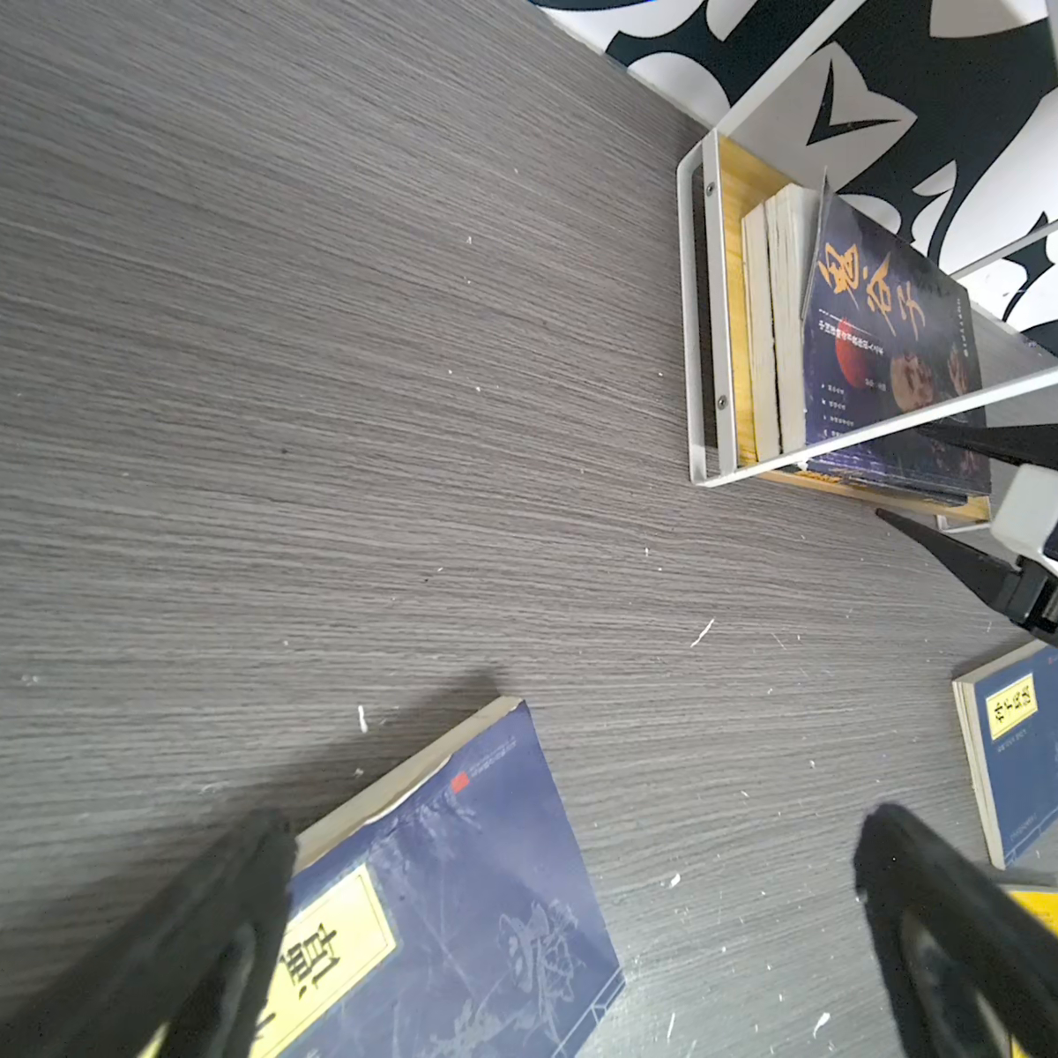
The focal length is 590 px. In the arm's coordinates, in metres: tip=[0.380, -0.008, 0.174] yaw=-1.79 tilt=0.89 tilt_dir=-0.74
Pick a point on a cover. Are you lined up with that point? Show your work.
Cover: at (889, 317)
Where the gripper would land if lowered vertically: (346, 753)
Error right in the image: about 0.290 m
Error up in the image: about 0.230 m
Image right, in the arm's axes = (cos(yaw), sin(yaw)) = (cos(-1.79), sin(-1.79)) = (-0.217, -0.976)
Image up, in the arm's axes = (-sin(yaw), cos(yaw)) = (0.976, -0.217)
Move = error right * image right + error up * image up = 0.290 * (-0.217, -0.976) + 0.230 * (0.976, -0.217) = (0.162, -0.333) m
Goal = tip + move = (0.380, -0.008) + (0.162, -0.333) = (0.542, -0.341) m
Distance to move = sqrt(0.162^2 + (-0.333)^2) = 0.370 m
Lined up (within 0.02 m)? 0.370 >= 0.02, so no
